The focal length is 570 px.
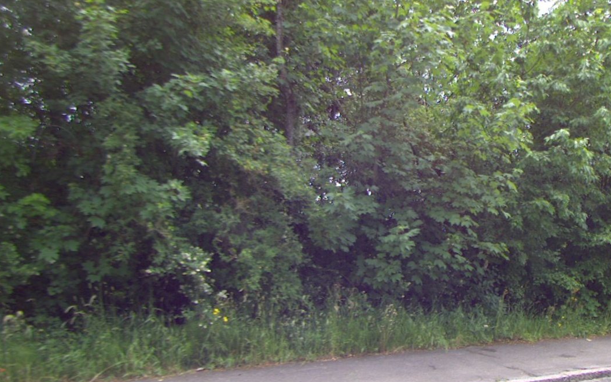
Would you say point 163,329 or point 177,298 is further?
point 177,298

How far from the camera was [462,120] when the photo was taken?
8.60 meters

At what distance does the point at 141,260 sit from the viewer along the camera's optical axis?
8.05 meters

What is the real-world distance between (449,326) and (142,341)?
4.59 meters

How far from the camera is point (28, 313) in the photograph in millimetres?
7241

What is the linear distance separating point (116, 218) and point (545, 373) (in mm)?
5357

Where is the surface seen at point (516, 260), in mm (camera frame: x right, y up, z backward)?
(3738, -1166, -9736)

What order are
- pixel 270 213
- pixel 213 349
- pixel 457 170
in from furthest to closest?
1. pixel 457 170
2. pixel 270 213
3. pixel 213 349

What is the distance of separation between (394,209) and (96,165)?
415 cm

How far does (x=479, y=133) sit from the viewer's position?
807cm

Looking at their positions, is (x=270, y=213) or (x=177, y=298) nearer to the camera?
(x=270, y=213)

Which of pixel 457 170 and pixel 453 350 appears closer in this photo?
pixel 453 350

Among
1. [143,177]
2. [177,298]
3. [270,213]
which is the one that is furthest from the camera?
[177,298]

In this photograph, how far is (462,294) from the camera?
10727mm

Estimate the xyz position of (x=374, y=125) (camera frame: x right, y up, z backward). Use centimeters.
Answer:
(104, 95, -870)

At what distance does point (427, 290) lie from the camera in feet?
30.6

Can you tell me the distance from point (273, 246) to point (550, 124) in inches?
229

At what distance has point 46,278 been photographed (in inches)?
264

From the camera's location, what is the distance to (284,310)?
327 inches

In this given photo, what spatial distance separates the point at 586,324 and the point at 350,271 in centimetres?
442

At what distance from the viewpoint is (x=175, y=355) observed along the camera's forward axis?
6699 mm

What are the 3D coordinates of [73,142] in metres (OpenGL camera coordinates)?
(-2.80, 0.55, -7.30)

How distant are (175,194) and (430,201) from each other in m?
4.26
